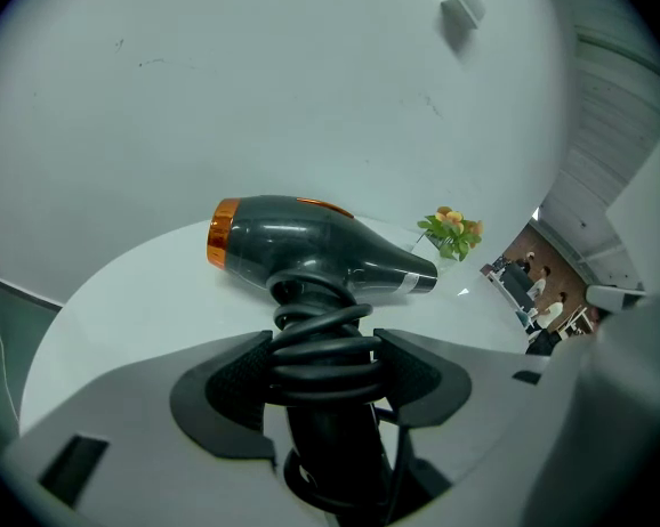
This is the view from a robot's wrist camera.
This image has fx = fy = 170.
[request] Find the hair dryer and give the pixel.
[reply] (308, 253)
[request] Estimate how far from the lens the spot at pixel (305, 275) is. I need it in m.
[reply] 0.111m
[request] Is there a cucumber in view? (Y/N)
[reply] N
